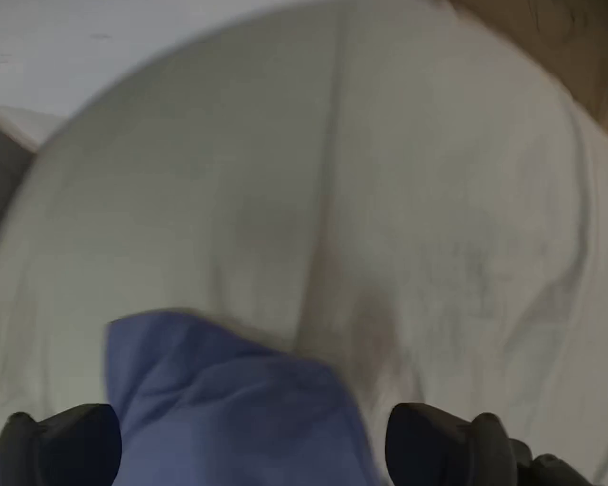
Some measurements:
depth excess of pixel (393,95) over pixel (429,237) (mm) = 67
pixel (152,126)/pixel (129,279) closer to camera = pixel (129,279)
